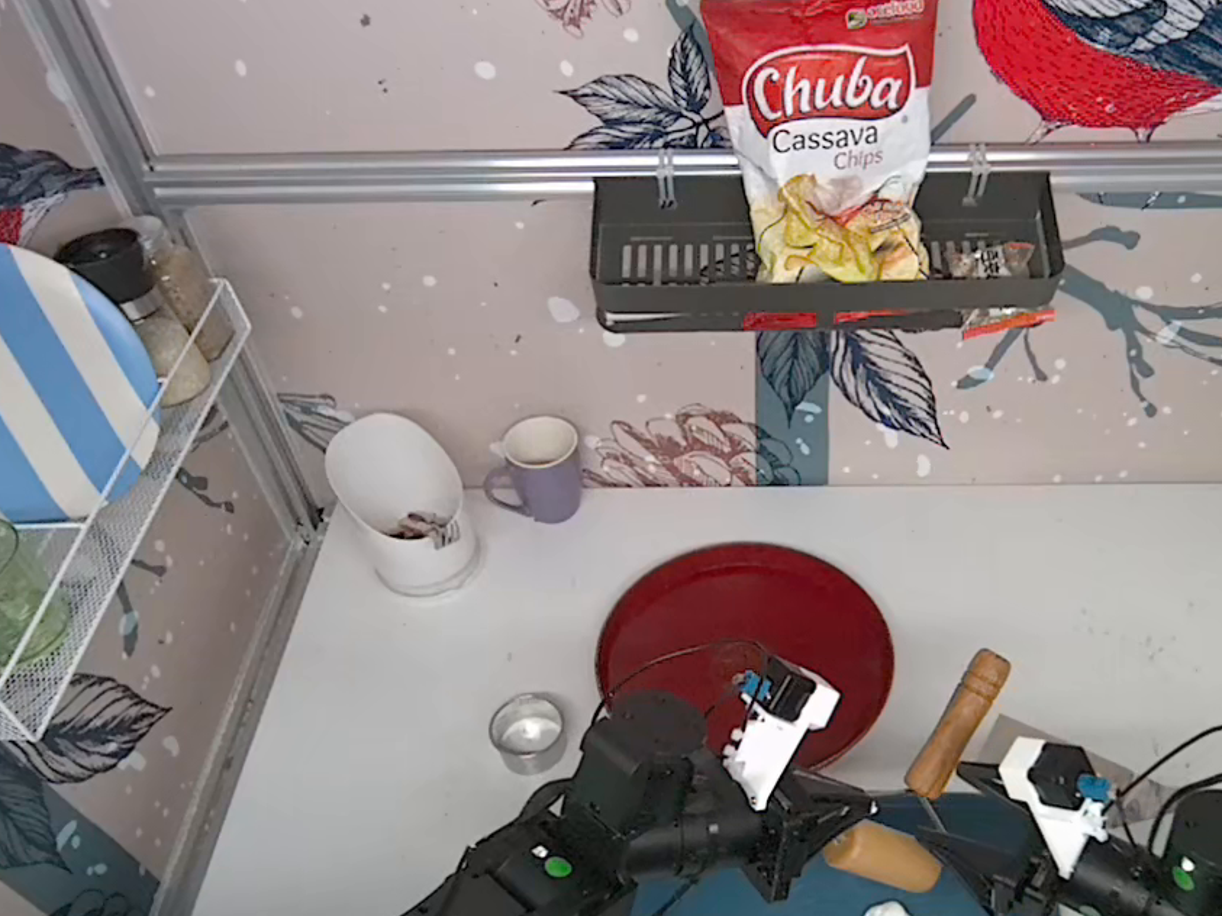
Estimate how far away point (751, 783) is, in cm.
70.4
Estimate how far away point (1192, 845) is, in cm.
60.4
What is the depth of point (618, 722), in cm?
61.1
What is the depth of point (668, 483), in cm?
126.9
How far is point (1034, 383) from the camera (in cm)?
119.3
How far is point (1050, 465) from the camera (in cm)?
126.5
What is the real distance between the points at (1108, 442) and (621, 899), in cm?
88.4
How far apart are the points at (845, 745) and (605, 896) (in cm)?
42.8
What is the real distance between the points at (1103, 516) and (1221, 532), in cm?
13.1
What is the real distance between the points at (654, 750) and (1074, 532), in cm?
76.5
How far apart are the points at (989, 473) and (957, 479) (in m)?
0.038
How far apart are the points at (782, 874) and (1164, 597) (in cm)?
66.6
